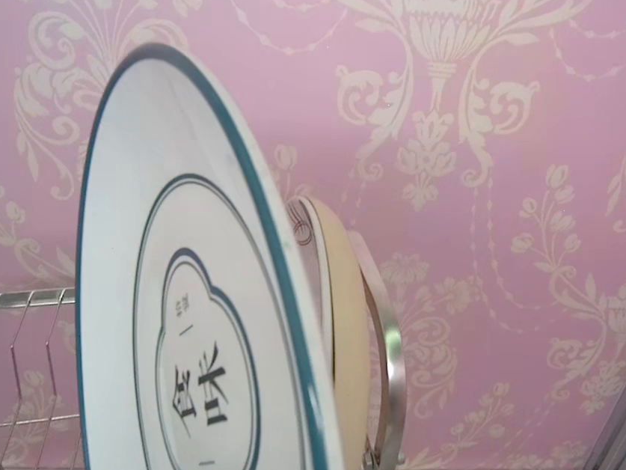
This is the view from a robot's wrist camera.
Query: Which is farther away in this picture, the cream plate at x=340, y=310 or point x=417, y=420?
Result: Point x=417, y=420.
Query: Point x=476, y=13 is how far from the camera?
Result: About 15.8in.
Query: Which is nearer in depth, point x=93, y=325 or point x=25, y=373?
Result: Point x=93, y=325.
